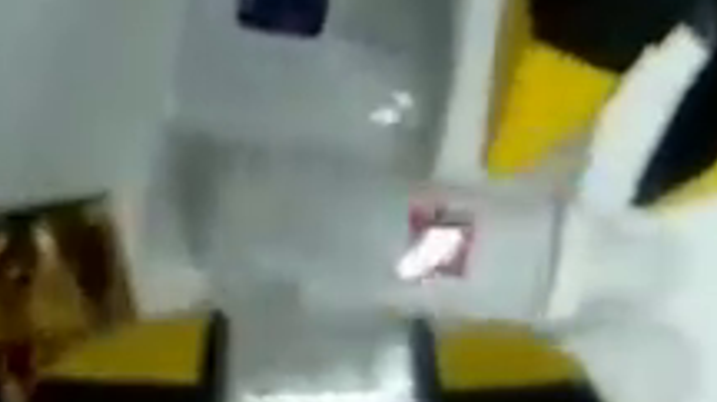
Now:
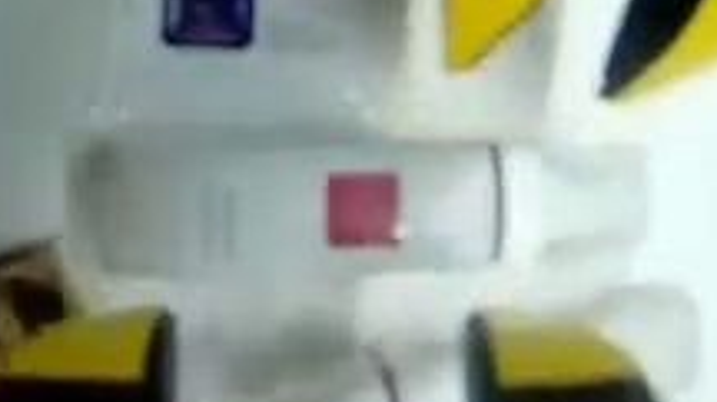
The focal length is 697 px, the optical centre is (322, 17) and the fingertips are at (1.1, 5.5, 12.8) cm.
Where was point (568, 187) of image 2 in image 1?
[612, 245]
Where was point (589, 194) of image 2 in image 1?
[630, 253]
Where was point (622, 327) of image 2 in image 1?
[595, 348]
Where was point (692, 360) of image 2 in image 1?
[682, 395]
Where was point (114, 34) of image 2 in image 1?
[198, 7]
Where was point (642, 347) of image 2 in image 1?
[607, 364]
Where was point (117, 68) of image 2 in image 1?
[201, 40]
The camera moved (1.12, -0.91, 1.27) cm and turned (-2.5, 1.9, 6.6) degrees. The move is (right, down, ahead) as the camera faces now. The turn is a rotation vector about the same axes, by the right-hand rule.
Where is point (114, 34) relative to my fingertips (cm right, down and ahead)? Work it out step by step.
Same point in image 1: (198, 7)
Lens distortion: too large to triangulate
Depth by eye ≈ 15.8 cm
Right of the camera ≈ -4.9 cm
Down from the camera ≈ 0.4 cm
From the fingertips = (right, down, depth) - fingertips = (-4.9, 0.4, 15.8) - (1.1, 5.5, 12.8) = (-6.0, -5.1, 3.0) cm
Would closing now pinch that exact spot? no
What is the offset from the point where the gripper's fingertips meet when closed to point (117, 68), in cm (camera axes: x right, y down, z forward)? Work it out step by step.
Same point in image 1: (201, 40)
Lens distortion: too large to triangulate
Depth by eye ≈ 15.7 cm
Right of the camera ≈ -4.8 cm
Down from the camera ≈ 1.2 cm
From the fingertips = (right, down, depth) - fingertips = (-4.8, 1.2, 15.7) - (1.1, 5.5, 12.8) = (-5.9, -4.3, 2.9) cm
Would closing now pinch that exact spot? no
